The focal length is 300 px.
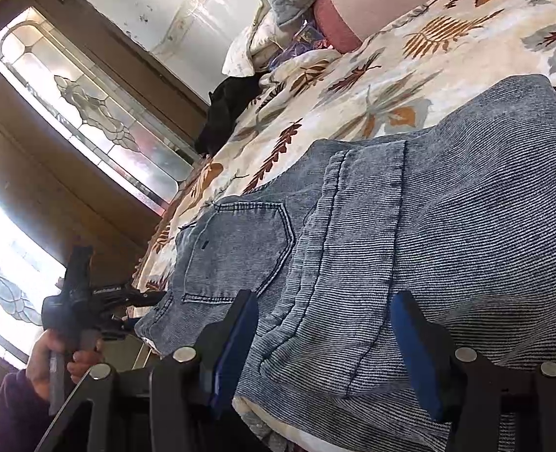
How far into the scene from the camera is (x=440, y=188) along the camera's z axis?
0.147 meters

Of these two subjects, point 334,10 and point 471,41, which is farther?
point 334,10

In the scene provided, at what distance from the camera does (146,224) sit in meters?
1.220

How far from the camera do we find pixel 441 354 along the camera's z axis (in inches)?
2.84

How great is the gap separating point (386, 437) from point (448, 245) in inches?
3.78

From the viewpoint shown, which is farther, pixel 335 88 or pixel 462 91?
pixel 335 88

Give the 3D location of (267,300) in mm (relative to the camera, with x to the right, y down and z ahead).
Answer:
(-9, 56, 223)

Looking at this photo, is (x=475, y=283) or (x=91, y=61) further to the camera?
(x=91, y=61)

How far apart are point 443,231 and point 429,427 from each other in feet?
0.305

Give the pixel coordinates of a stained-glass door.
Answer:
(86, 105)

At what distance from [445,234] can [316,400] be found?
0.352 ft

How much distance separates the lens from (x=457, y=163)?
14.2 centimetres

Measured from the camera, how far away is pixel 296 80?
65.0cm

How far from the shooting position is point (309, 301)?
180mm

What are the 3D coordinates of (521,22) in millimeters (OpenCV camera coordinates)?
(251, -221, 187)

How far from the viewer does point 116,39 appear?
1.152 meters

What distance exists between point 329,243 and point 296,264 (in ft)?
0.096

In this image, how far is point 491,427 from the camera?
0.138ft
